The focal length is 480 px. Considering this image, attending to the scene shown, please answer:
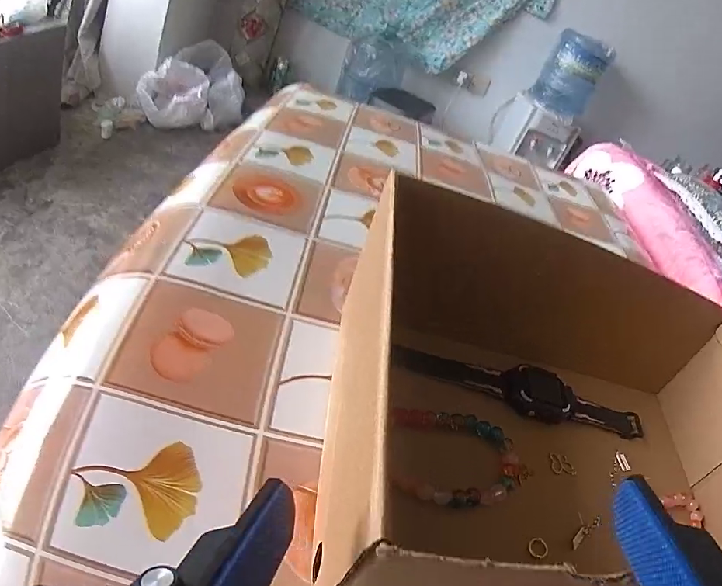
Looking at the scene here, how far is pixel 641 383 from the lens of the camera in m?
0.363

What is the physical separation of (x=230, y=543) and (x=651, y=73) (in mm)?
2483

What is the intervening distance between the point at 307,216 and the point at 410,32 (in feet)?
6.029

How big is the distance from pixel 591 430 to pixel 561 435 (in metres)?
0.034

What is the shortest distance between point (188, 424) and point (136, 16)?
175.0cm

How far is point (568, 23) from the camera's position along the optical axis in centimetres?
176.4

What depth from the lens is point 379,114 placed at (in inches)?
27.38

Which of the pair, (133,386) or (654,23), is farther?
(654,23)

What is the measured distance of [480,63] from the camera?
195.4cm

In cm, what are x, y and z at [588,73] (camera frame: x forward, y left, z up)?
(170.4, -89.5, 96.8)

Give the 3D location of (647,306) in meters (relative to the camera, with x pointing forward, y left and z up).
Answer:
(0.315, -0.214, -0.005)

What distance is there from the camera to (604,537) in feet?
0.805

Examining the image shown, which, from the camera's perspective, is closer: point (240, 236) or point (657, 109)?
point (240, 236)

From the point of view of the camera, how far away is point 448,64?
1.925 m

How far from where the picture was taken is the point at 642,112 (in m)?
1.940

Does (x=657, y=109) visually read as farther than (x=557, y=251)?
Yes

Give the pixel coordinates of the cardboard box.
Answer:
(368, 364)

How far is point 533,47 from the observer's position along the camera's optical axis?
187.1cm
